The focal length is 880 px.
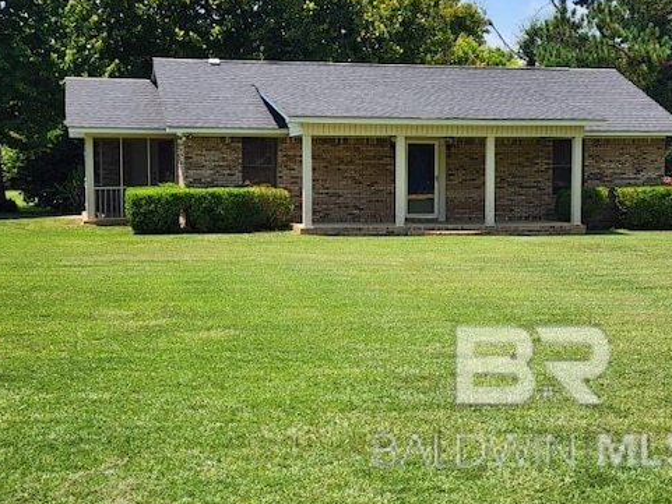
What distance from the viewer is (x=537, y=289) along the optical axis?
1013cm

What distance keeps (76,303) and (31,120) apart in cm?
2023

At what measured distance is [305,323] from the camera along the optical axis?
8.06 metres

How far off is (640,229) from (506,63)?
32.6m

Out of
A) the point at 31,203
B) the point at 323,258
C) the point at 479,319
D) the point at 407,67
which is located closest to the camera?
the point at 479,319

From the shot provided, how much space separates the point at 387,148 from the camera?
22058 mm

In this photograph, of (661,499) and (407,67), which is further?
(407,67)

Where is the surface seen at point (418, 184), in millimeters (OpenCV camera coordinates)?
(2093, -1703, 22245)

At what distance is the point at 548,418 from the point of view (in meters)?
5.28

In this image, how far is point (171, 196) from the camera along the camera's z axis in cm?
1868

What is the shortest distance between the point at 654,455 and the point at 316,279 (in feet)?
22.2

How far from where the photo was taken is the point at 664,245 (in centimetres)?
1633

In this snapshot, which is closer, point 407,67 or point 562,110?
point 562,110

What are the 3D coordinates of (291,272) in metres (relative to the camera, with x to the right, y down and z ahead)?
(-0.60, 0.28, 11.83)

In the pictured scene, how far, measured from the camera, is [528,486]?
4271 mm

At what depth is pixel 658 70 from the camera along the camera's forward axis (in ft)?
109

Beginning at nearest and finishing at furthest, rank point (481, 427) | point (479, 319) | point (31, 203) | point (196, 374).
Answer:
point (481, 427) → point (196, 374) → point (479, 319) → point (31, 203)

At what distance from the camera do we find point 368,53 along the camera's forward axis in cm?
3563

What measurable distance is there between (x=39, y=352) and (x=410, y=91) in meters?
17.1

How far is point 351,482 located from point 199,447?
3.04 feet

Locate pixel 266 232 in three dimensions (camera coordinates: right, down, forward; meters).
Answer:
(-1.54, -0.44, 19.54)

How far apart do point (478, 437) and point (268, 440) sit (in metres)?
1.17

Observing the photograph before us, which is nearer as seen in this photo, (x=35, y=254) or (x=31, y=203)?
(x=35, y=254)
